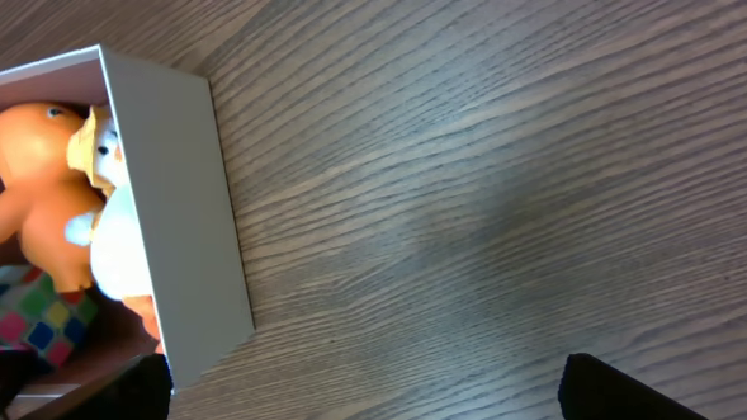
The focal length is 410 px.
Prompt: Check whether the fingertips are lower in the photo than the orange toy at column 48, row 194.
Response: Yes.

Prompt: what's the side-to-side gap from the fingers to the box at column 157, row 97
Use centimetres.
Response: 12 centimetres left to line up with the box at column 157, row 97.

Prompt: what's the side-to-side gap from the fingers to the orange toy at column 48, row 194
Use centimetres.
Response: 21 centimetres left to line up with the orange toy at column 48, row 194.

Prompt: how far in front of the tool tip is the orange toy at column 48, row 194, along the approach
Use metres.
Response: I'd say 0.19 metres.

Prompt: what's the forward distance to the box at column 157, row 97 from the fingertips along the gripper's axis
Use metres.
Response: Around 0.18 metres forward.

